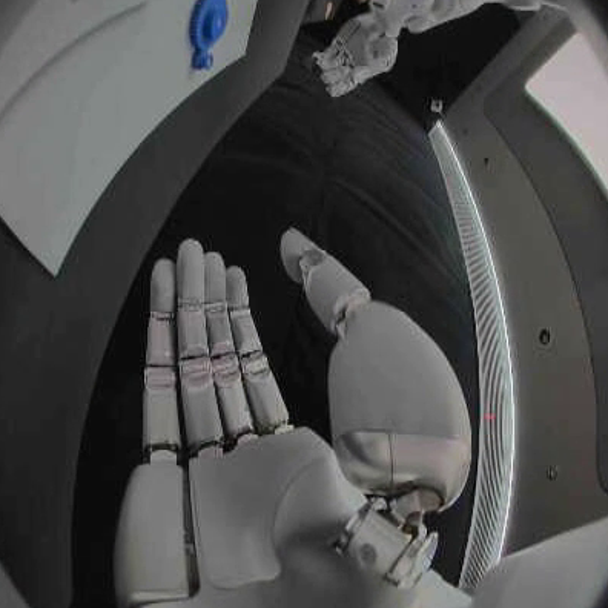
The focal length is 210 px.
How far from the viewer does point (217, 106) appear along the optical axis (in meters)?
0.291

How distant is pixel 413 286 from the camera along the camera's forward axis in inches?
39.61

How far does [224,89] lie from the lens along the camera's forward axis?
0.281m

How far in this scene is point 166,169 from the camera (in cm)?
23.5

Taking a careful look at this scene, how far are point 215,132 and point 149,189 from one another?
204 mm

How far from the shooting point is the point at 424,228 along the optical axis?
1235 mm

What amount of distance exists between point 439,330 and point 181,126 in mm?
1241

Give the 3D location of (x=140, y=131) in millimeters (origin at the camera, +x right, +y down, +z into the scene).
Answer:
(-165, -145, 143)

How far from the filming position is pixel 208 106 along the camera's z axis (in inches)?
10.21

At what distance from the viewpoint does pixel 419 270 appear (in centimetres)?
107.5

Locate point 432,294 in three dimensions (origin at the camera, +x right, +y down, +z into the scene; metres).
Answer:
(0.739, -0.049, 1.066)

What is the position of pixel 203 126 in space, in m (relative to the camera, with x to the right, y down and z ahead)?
(-0.170, -0.247, 0.282)

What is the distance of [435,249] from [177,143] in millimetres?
1455

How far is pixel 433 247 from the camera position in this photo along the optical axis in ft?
3.997

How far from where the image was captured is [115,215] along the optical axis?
16.3 centimetres
